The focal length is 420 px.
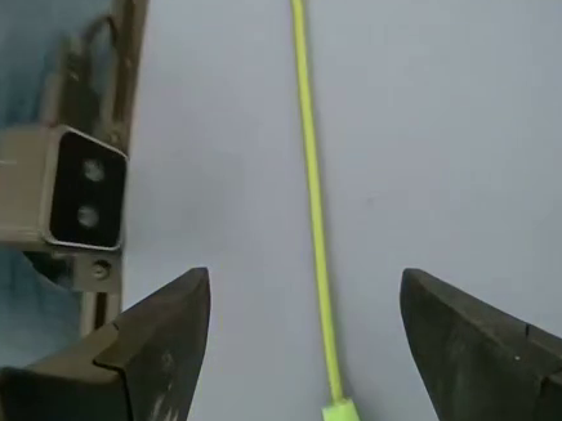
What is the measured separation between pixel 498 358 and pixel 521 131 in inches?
4.77

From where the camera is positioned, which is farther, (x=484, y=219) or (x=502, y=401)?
(x=484, y=219)

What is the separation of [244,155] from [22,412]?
0.491ft

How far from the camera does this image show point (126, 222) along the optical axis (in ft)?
0.60

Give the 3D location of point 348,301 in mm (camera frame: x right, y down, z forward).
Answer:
(26, 36, 163)

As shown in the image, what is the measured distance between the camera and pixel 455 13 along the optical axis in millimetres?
173

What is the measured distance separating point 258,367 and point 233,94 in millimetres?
117

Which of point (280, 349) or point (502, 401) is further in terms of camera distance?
point (280, 349)

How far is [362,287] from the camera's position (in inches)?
6.41

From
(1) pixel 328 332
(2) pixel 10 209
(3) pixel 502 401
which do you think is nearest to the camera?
(3) pixel 502 401

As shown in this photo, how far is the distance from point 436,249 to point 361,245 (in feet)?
0.09

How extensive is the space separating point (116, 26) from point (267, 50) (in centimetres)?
7.6

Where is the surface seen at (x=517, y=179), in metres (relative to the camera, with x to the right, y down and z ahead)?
(0.089, -0.012, 0.158)

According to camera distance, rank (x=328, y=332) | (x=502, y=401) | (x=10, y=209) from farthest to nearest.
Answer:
(x=328, y=332)
(x=10, y=209)
(x=502, y=401)

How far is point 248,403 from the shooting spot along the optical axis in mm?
164

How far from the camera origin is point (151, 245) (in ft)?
0.59

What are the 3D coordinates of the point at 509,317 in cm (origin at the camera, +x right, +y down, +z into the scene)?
(4.2, 2.0, 7.7)

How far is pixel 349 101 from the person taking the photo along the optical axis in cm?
17.5

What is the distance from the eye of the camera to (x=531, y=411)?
0.201ft

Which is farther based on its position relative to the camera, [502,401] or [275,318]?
[275,318]

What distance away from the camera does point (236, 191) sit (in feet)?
0.58

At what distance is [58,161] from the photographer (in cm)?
14.2
